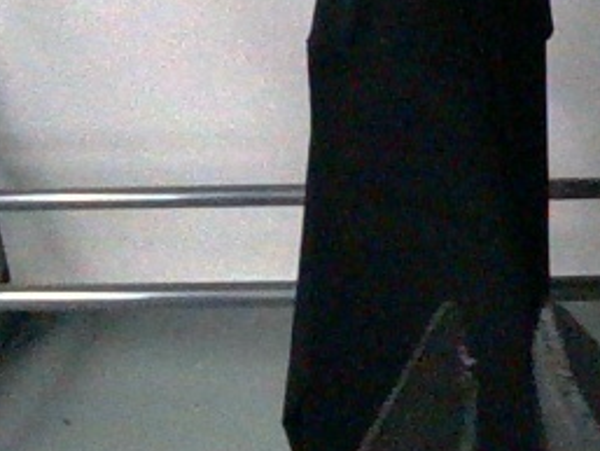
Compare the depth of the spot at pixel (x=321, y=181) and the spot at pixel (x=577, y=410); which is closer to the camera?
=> The spot at pixel (x=577, y=410).
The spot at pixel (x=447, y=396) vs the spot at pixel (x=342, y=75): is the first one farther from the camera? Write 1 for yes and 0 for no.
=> 0
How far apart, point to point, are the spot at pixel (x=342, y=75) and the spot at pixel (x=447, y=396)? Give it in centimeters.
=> Approx. 24.8 cm.
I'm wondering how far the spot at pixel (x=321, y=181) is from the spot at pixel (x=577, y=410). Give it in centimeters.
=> Approx. 26.5 cm.
